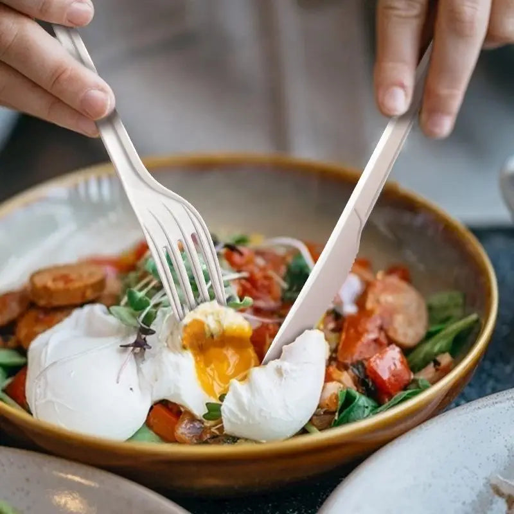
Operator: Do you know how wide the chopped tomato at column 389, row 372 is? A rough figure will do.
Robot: 2cm
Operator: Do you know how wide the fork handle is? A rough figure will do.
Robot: 1cm
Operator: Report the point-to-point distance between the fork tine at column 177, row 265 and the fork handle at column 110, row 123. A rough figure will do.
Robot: 6cm
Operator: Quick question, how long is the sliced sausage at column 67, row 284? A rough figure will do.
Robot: 3cm
